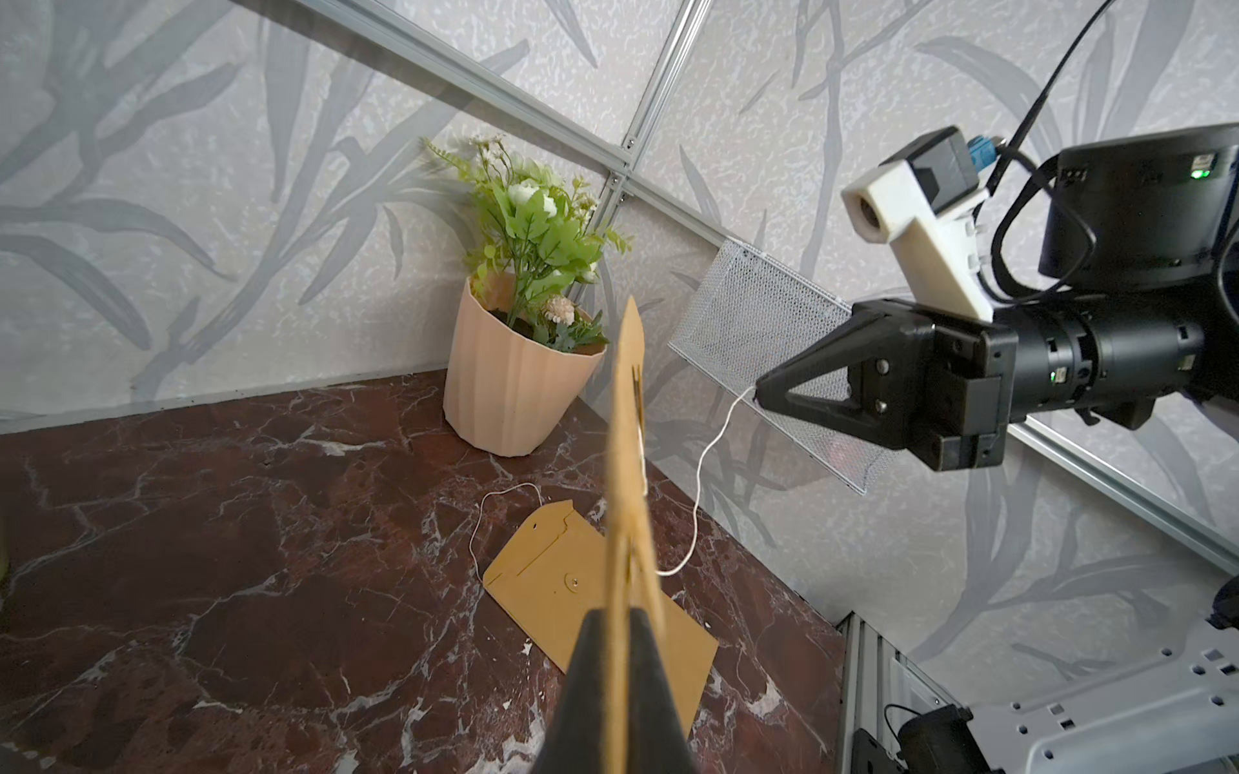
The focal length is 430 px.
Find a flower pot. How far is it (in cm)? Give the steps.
Location: (513, 382)
Edges: (451, 353), (563, 412)
Apparent span = √((563 - 451)² + (412 - 353)²) = 127 px
True span ≈ 15.9 cm
Depth = focal length · true span / apparent span = 430 · 15.9 / 127 = 53.8 cm
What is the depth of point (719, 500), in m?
0.81
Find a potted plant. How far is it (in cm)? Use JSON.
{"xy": [535, 243], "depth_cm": 54.8}
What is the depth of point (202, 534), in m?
0.36
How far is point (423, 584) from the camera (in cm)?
41.4
